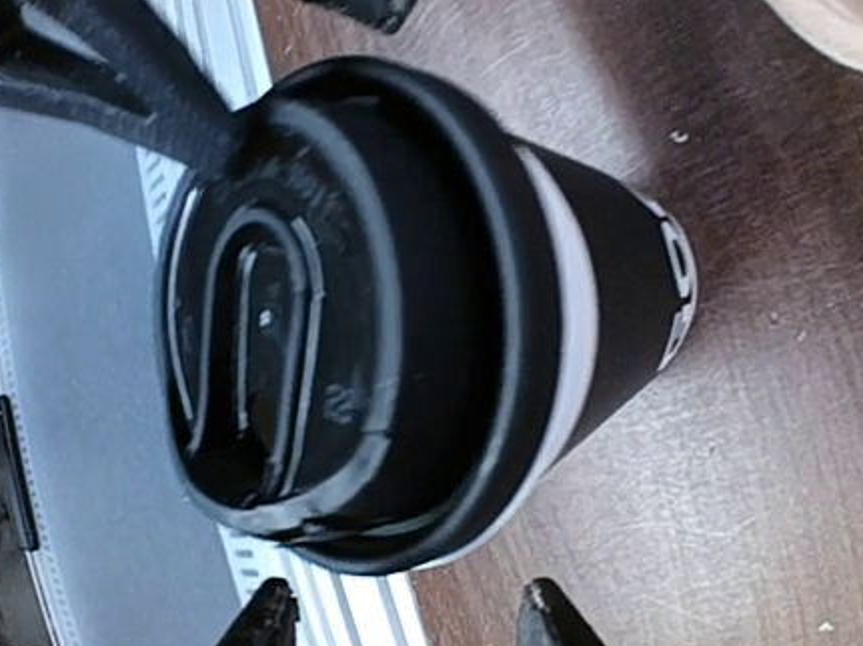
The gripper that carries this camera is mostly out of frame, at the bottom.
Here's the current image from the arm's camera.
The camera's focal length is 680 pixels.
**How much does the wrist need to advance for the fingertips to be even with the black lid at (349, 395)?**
0.5 inches

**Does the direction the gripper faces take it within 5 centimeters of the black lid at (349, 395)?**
Yep

